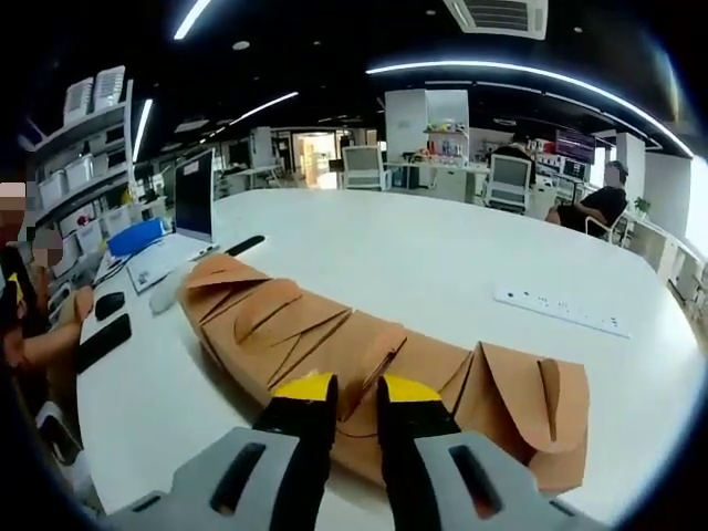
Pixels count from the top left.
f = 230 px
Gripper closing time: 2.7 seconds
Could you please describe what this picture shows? A gripper with yellow tips reaches towards a row of folded brown cardboard packages on a large white table in an office, with people seated in the background.
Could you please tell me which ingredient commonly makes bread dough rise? Yeast.
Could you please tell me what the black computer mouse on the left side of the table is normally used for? It is normally used to move the pointer and click on things on a computer screen.
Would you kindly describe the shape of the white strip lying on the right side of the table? Long, thin and rectangular.
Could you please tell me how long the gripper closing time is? The gripper closing time is 2.7 seconds.
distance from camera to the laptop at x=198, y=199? 51.3 centimeters
